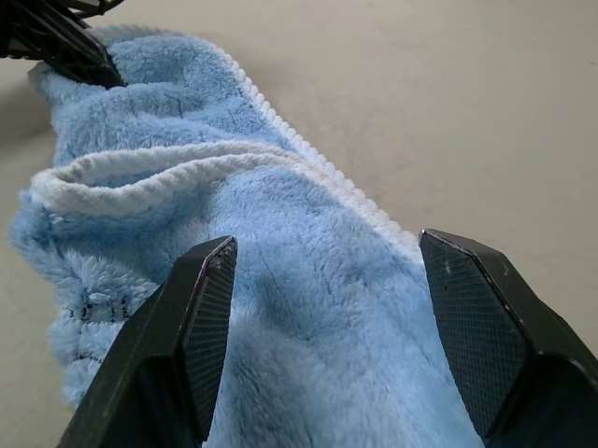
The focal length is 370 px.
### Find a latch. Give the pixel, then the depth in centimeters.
I don't see a latch.

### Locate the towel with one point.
(280, 234)

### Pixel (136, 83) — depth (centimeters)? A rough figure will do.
19 centimeters.

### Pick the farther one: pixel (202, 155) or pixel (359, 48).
Pixel (359, 48).

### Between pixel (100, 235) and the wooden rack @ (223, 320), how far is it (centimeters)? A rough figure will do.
I can't see the wooden rack here.

